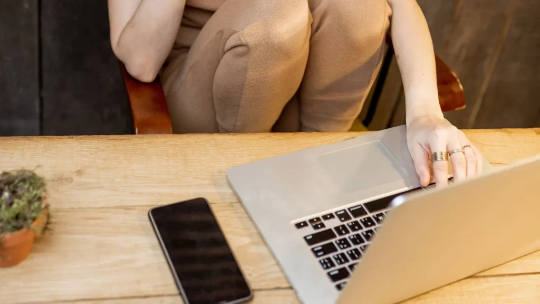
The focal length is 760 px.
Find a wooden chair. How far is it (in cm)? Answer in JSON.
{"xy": [160, 116], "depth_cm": 111.1}
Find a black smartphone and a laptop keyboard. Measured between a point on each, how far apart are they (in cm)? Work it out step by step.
Black smartphone: pixel (199, 253), depth ≈ 90.7 cm
Laptop keyboard: pixel (345, 236), depth ≈ 93.4 cm
Offset across the image ≈ 17.8 cm
Depth offset = 93.4 - 90.7 = 2.7 cm
Distance = sqrt(offset across the image^2 + depth offset^2) = sqrt(17.8^2 + 2.7^2) = 18.0 cm
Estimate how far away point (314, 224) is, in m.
0.95
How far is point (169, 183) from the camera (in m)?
0.99
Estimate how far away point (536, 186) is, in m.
0.82
